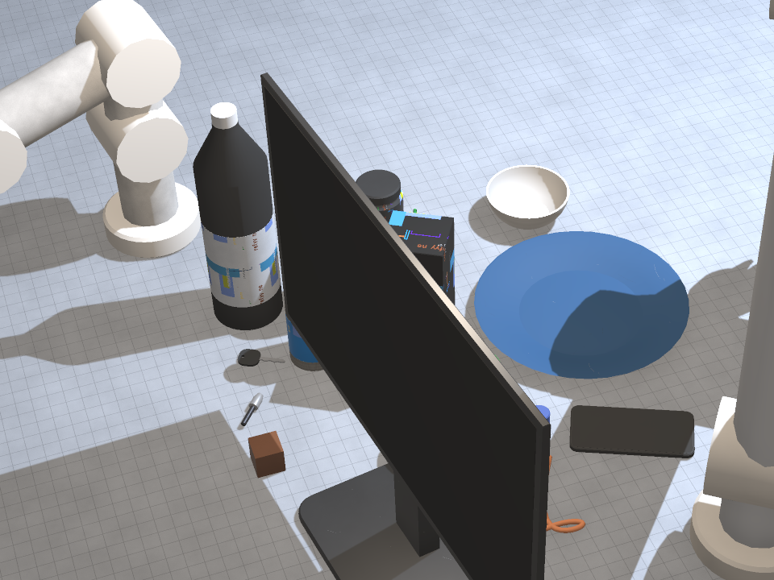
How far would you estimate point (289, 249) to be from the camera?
185.5 centimetres

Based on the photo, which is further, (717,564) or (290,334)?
(290,334)

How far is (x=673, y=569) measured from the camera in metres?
1.833

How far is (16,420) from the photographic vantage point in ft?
6.651

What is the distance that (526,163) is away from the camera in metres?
2.344

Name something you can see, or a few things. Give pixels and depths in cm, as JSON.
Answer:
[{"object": "plug", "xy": [252, 407], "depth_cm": 201.7}, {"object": "bowl", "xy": [527, 196], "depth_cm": 228.2}]

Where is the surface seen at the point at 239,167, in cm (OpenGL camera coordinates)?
(-17.1, 14.2, -196.2)

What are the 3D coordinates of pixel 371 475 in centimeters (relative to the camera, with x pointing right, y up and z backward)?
(-1.8, -21.1, -193.1)

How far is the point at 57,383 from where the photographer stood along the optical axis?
206.9cm

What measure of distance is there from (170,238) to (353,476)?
1.503 ft

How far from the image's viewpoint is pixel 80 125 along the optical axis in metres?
2.444

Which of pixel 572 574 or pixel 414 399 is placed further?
pixel 572 574

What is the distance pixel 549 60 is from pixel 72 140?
0.706m

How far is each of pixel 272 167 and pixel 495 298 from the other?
439 mm

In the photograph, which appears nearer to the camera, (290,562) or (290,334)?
(290,562)

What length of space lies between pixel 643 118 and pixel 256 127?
55.0cm

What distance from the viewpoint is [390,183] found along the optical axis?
2.142 meters

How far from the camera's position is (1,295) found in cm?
218.8
